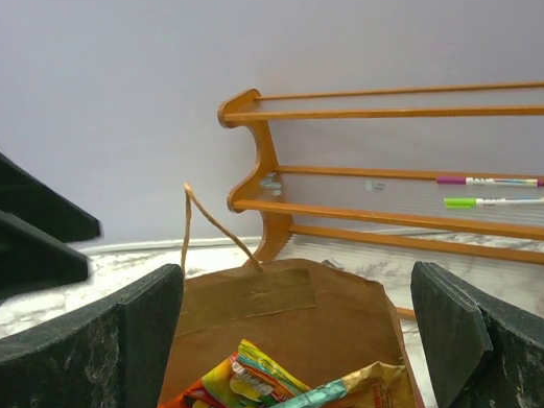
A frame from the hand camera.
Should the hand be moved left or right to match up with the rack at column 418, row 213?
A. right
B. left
A
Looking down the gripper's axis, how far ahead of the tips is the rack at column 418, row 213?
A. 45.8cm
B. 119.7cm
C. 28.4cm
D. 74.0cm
C
